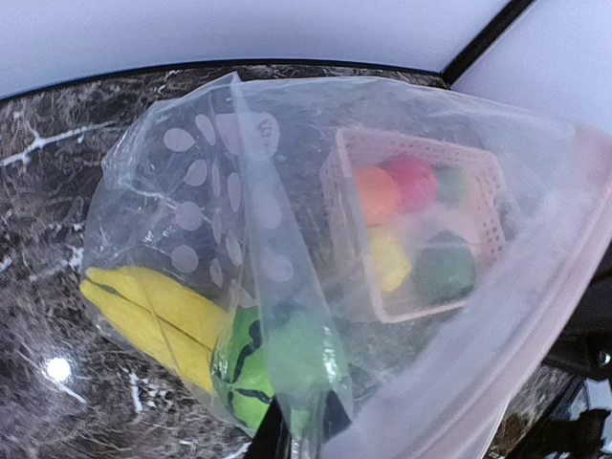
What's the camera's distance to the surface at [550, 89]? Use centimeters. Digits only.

47.1

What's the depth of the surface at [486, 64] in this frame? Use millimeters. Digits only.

584

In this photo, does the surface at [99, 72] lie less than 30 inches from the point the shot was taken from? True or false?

True.

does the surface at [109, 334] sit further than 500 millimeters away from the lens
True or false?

False.

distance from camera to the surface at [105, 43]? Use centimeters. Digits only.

33.7

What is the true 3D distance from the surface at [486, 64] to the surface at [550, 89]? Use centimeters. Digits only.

16.5

